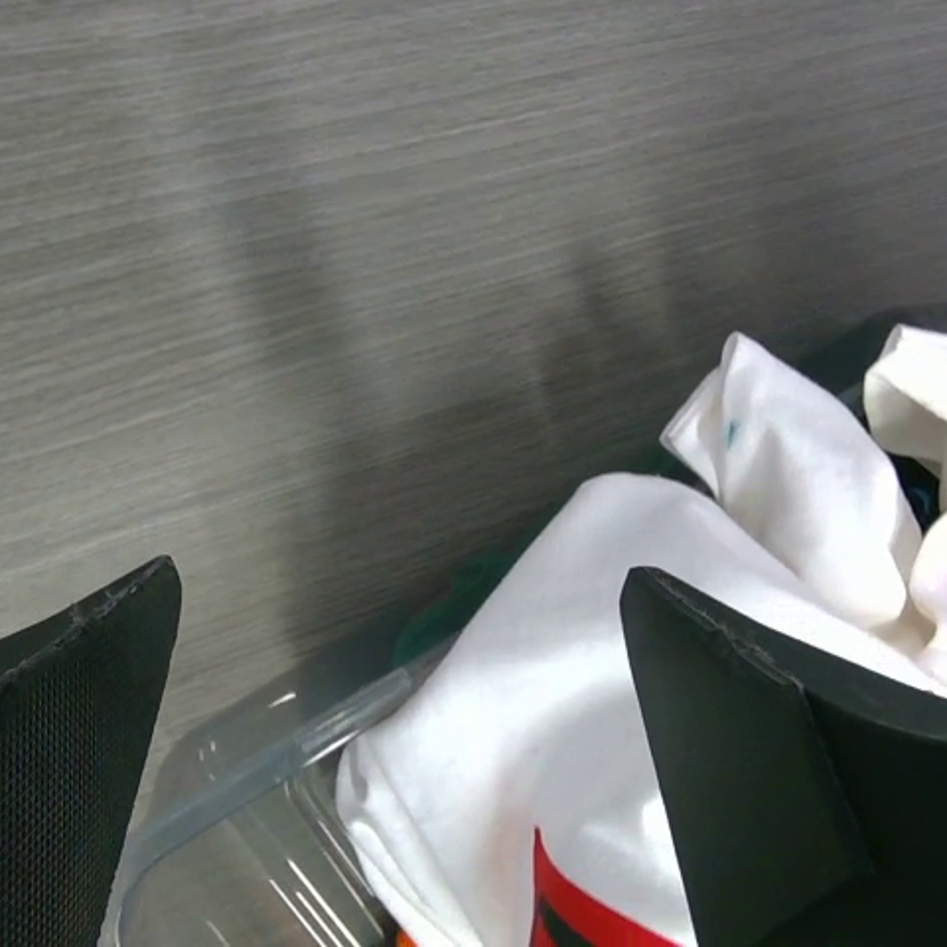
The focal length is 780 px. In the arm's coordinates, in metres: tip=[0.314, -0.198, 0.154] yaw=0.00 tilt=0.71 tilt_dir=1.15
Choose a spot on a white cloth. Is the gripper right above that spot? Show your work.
White cloth: at (521, 740)
Where the gripper would land: (282, 441)
Error right in the image ≈ 0.038 m
Error up in the image ≈ -0.058 m
Image right, in the arm's axes = (cos(yaw), sin(yaw)) = (cos(0.00), sin(0.00)) = (1.000, 0.000)
Image up, in the arm's axes = (-sin(yaw), cos(yaw)) = (0.000, 1.000)
Move = error right × image right + error up × image up = 0.038 × (1.000, 0.000) + (-0.058) × (0.000, 1.000) = (0.038, -0.058) m
Target = tip + move = (0.314, -0.198) + (0.038, -0.058) = (0.352, -0.256) m
Length of the move = √(0.038² + (-0.058)²) = 0.069 m
Lined up (within 0.02 m)? 0.069 ≥ 0.02, so no
